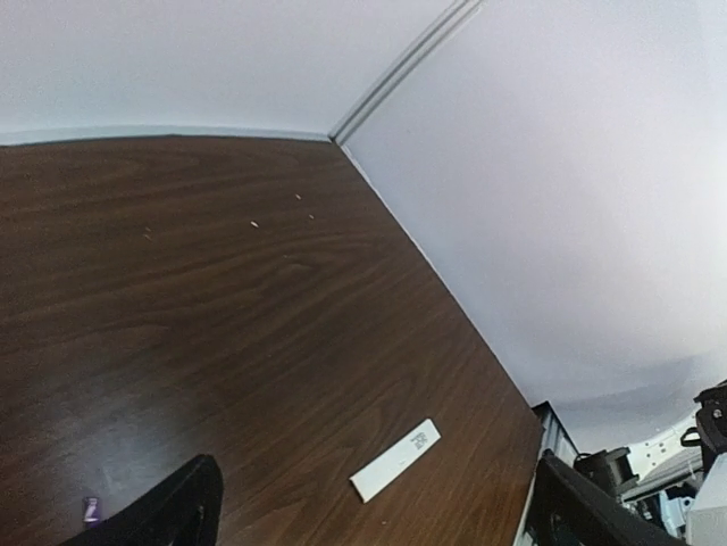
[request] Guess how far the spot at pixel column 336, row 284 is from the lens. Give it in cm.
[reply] 48.2cm.
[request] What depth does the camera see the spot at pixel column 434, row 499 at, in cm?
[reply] That's 38.1cm.
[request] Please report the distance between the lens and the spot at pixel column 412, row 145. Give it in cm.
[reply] Approximately 71.2cm.
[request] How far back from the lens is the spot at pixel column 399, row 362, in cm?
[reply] I'd estimate 47.7cm.
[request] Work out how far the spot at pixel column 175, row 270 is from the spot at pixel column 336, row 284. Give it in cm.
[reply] ~20.9cm
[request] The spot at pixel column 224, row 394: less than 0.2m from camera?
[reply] No
